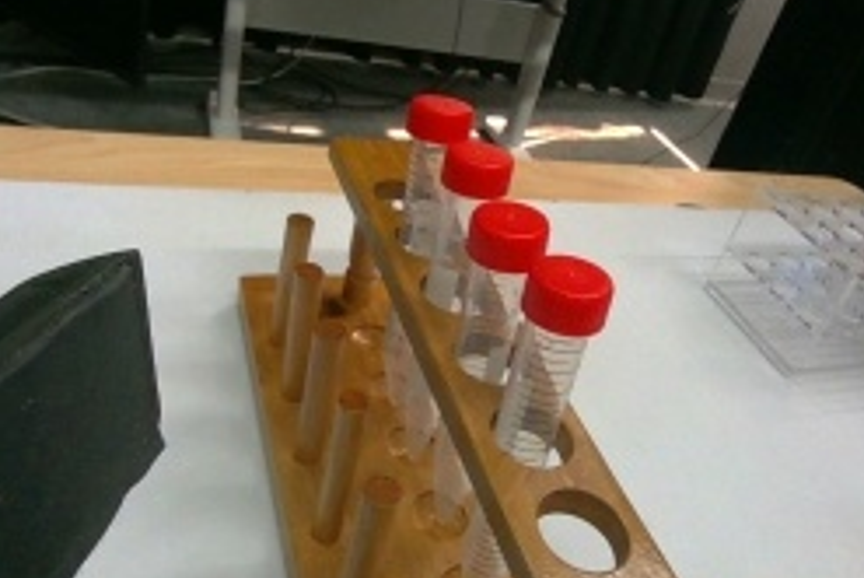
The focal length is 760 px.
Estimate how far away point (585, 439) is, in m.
0.20
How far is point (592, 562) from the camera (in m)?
0.28
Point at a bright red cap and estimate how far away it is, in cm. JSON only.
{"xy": [442, 117], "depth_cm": 24.3}
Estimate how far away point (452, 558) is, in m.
0.25
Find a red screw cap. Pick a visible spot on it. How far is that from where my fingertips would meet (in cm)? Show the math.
Where the fingertips would meet: pixel (519, 304), depth ~ 11.4 cm
Red screw cap: pixel (477, 162), depth ~ 22.2 cm
Ahead = object depth - fingertip depth = 22.2 - 11.4 = 10.8 cm
Right of the fingertips ~ -0.3 cm
Down from the fingertips ~ -3.4 cm
Total distance = sqrt(ahead**2 + right**2 + down**2) = sqrt(10.8**2 + (-0.3)**2 + (-3.4)**2) = 11.3 cm
